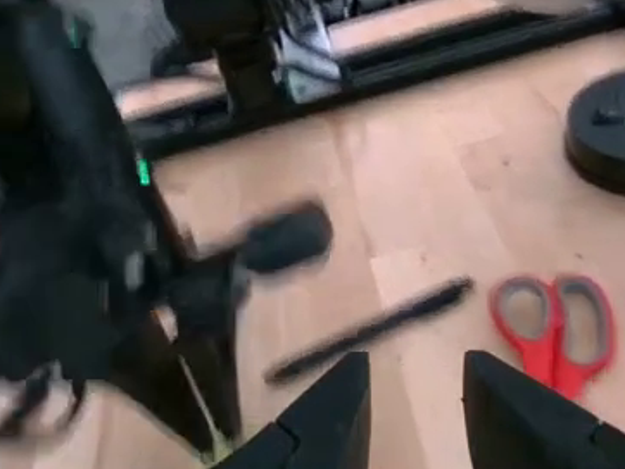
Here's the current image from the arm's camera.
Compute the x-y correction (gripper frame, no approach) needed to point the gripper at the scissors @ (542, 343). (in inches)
3.6 in right, 3.4 in down.

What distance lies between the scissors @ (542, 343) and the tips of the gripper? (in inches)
8.7 in.

